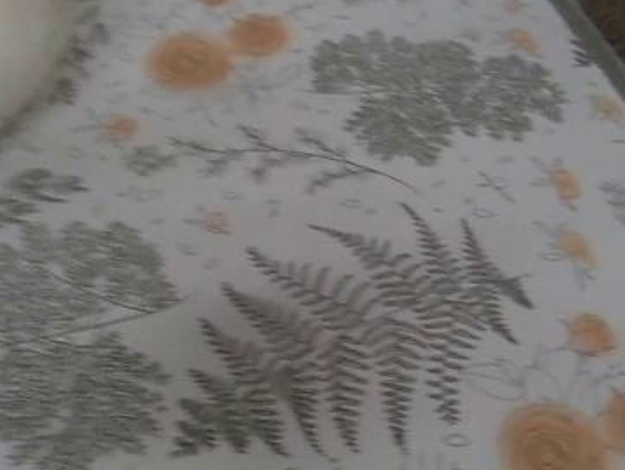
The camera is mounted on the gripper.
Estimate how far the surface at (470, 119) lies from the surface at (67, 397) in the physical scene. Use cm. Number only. 22.7
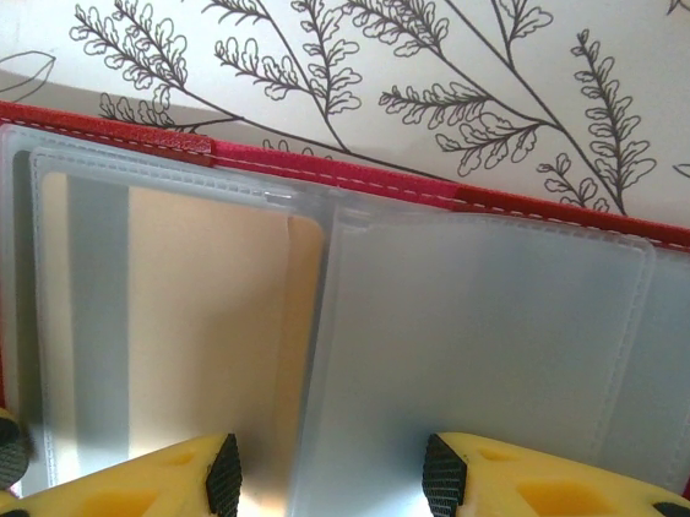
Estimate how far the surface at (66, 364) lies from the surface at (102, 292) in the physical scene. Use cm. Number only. 2.0
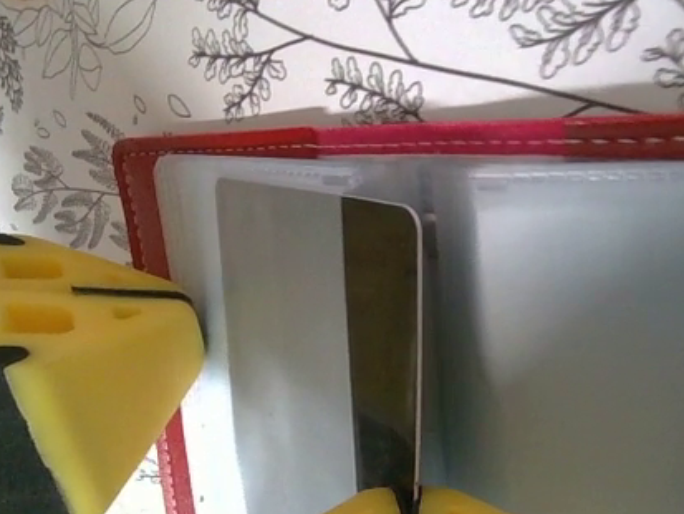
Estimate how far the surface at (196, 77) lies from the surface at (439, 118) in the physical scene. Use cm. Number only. 5.5
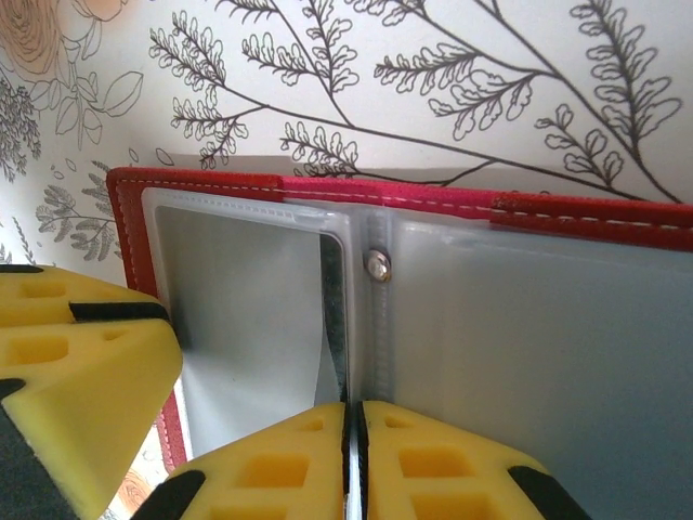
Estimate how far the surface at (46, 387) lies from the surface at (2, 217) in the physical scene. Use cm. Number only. 14.1
